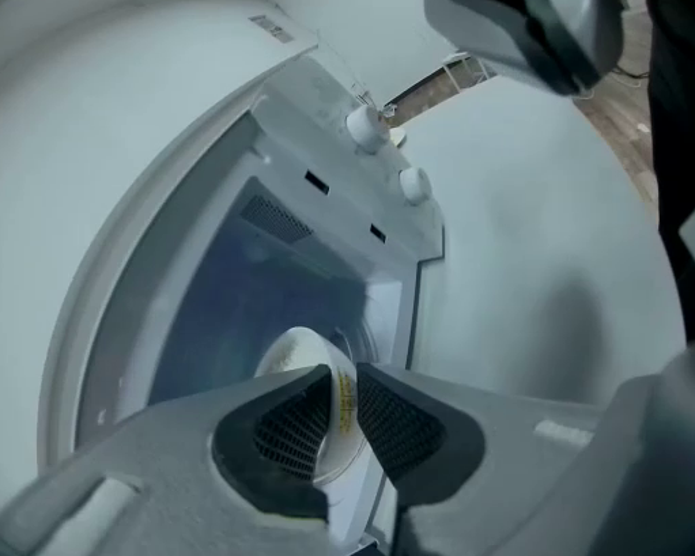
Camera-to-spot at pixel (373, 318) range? Roughly 0.233 m.
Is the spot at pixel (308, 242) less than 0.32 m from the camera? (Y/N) Y.
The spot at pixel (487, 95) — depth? Roughly 0.295 m.
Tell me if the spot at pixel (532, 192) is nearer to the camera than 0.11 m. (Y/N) N.
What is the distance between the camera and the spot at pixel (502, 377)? Roughly 0.151 m.
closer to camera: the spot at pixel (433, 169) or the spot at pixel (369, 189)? The spot at pixel (369, 189).
